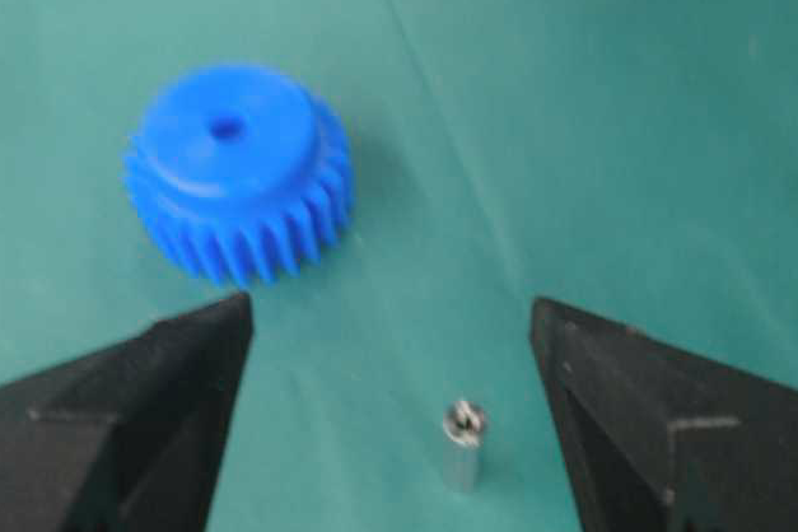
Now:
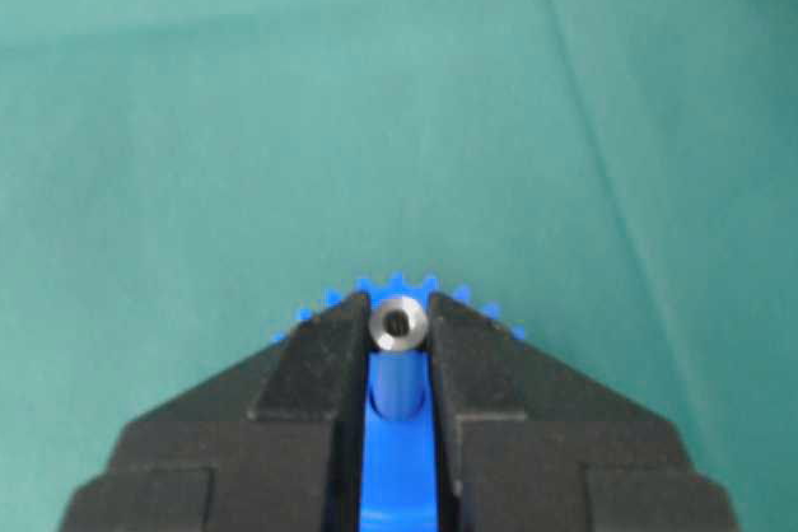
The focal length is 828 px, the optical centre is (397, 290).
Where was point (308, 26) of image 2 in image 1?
out of view
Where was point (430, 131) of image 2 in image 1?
[266, 4]
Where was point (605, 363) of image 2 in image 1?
[398, 135]
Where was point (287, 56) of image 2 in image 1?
out of view
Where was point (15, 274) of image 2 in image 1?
out of view
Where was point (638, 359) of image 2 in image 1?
[422, 130]
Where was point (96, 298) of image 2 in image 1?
[13, 133]
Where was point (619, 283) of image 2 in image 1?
[408, 85]
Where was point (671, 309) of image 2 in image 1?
[446, 98]
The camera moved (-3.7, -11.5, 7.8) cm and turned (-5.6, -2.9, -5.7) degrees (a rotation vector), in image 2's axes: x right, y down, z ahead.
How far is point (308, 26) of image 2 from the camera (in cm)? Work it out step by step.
Same point in image 1: out of view, so can't triangulate
Estimated depth ≈ 30.4 cm
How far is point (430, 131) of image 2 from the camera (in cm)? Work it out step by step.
Same point in image 1: (266, 4)
Lens distortion: small
Without the rotation = (266, 4) rotated by (5.6, 2.9, 5.7) degrees = (338, -98)
Shift in y = -98 - 131 = -229 px
Pixels from centre = -98 - 290 = -388 px
Depth = (focal length * move down - pixels from centre * move ahead) / shift = (828 * (-11.5) - (-388) * 7.8) / (-229) = (-9522 - (-3026.4)) / (-229) = -6495.6 / (-229) = 28.4 cm
